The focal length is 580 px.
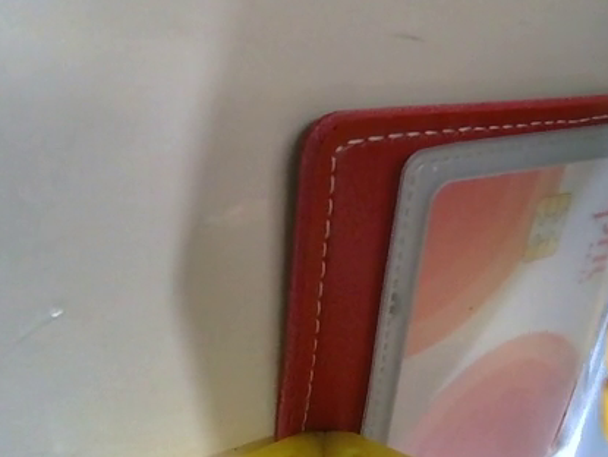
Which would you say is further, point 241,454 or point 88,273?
point 241,454

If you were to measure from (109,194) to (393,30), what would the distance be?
0.038 metres

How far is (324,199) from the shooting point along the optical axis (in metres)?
0.070

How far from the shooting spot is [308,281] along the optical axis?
0.074 m

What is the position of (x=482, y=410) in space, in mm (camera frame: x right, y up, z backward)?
(33, -34, -106)

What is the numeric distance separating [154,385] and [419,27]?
55 mm

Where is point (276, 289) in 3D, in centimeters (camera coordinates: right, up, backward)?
(-0.4, -0.8, -7.6)

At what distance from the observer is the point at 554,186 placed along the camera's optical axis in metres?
0.090

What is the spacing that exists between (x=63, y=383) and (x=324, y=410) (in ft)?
0.124

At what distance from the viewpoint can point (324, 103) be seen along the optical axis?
69 millimetres

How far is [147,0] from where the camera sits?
2.11 inches

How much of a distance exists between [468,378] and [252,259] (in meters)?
0.049

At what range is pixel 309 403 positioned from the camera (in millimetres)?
83

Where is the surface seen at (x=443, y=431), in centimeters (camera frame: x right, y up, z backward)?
(2.5, -3.6, -10.1)

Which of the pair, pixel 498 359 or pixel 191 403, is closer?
pixel 191 403

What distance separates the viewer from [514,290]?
0.313 ft

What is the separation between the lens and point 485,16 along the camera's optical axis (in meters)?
0.077

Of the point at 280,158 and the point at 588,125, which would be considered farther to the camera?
the point at 588,125

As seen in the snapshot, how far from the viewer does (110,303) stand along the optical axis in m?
0.064

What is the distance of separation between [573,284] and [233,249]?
0.069m
